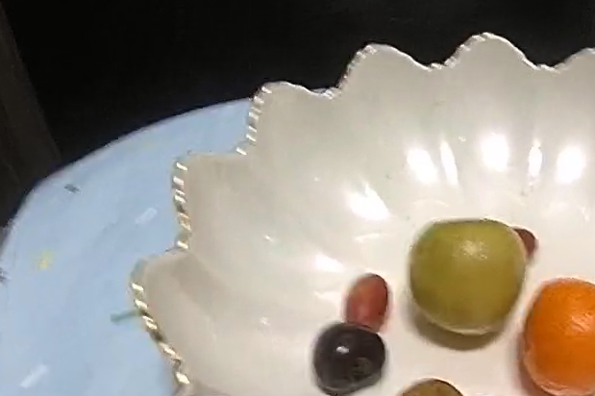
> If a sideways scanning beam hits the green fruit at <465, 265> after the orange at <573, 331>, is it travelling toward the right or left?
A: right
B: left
B
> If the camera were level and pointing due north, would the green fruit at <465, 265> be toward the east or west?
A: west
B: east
B
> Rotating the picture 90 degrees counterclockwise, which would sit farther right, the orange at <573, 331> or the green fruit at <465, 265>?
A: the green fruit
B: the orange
B
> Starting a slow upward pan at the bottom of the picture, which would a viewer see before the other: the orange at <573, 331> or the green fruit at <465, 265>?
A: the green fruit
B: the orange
B
